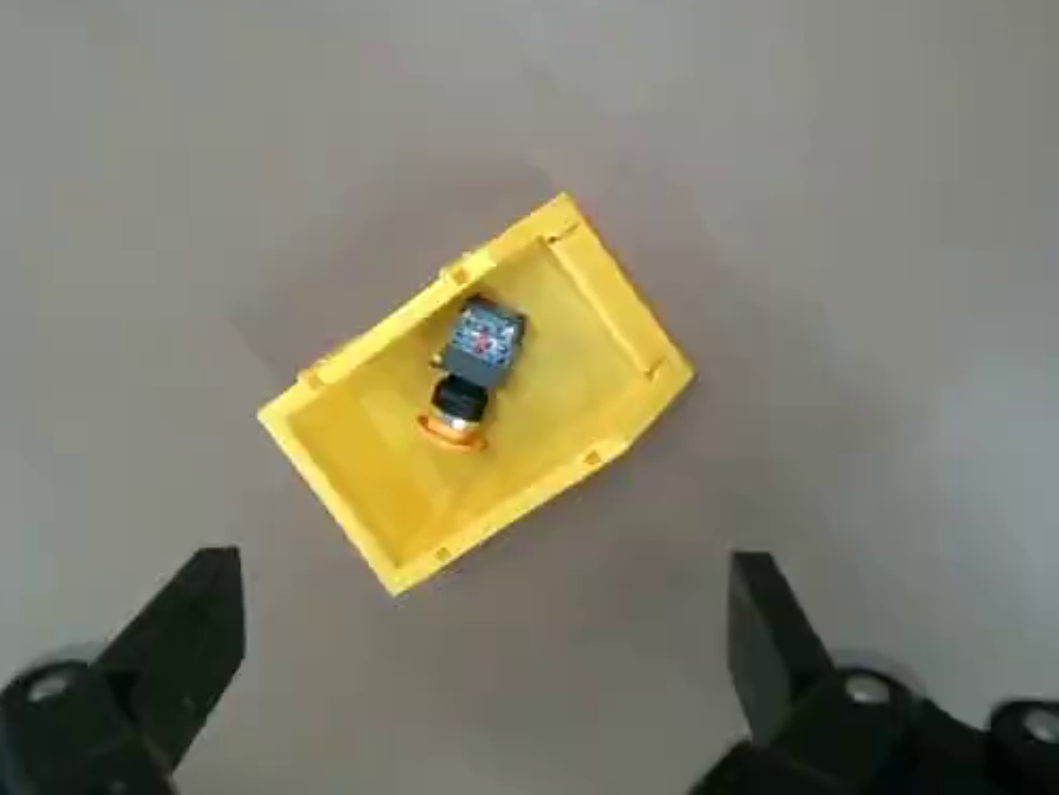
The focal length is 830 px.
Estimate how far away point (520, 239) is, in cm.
38.7
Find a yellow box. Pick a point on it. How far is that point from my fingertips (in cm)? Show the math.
Where the fingertips would meet: at (490, 563), depth ≈ 15.6 cm
Yellow box: at (599, 369), depth ≈ 44.8 cm
Ahead = object depth − fingertip depth = 44.8 − 15.6 = 29.2 cm
Right of the fingertips ≈ 4.4 cm
Down from the fingertips ≈ -1.0 cm
Total distance = √(ahead² + right² + down²) = √(29.2² + 4.4² + (-1.0)²) = 29.5 cm
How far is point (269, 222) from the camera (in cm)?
46.5
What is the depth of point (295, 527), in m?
0.494
